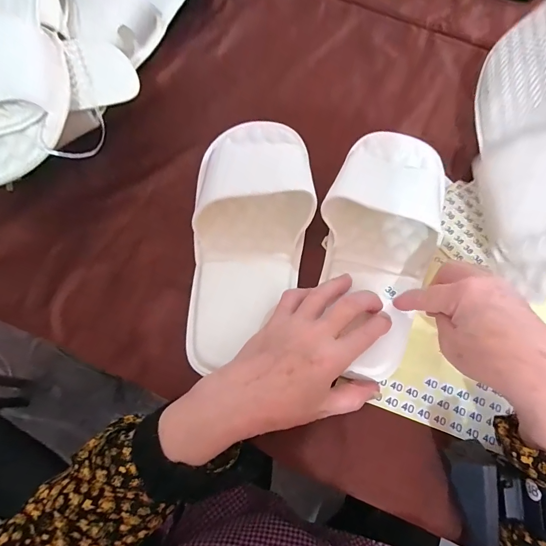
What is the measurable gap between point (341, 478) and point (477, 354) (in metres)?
0.145

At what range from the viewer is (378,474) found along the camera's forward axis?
253mm

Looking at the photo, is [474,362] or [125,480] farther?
[125,480]

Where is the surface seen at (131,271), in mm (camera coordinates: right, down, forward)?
(-127, 3, 358)

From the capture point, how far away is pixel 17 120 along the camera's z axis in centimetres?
36.2

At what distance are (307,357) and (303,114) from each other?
33.5 centimetres

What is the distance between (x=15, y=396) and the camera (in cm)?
118.0

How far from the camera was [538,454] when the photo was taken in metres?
0.178

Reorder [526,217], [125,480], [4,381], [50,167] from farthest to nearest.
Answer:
[4,381] > [50,167] > [526,217] > [125,480]

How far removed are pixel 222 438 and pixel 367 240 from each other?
0.221 metres

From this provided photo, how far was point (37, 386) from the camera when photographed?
116.0cm

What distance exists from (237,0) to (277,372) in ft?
1.780

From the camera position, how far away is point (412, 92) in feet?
1.562

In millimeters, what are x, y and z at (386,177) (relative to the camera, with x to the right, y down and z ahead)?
(114, -90, 355)

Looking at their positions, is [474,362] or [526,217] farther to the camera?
[526,217]

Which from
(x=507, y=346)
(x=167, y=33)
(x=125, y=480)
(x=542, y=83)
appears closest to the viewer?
(x=507, y=346)

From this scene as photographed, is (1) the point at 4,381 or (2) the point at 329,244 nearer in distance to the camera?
(2) the point at 329,244

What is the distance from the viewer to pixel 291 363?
0.819ft

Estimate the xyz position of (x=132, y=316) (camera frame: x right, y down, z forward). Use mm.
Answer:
(-121, 42, 335)

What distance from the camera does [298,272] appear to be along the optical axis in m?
0.344

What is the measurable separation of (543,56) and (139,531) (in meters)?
0.532

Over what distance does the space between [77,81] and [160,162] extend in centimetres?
9.2

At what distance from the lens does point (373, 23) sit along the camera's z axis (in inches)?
20.98
